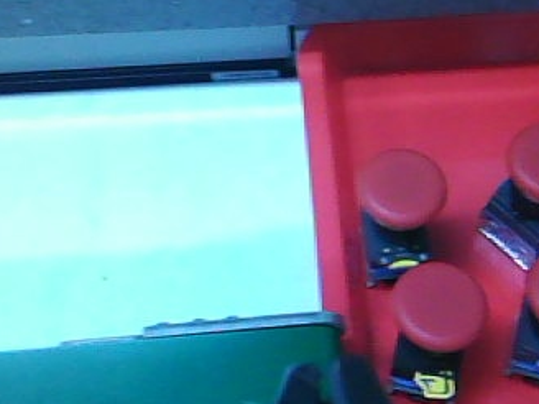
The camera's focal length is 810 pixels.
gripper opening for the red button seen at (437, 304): 3.6 centimetres.
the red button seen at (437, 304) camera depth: 31.7 centimetres.
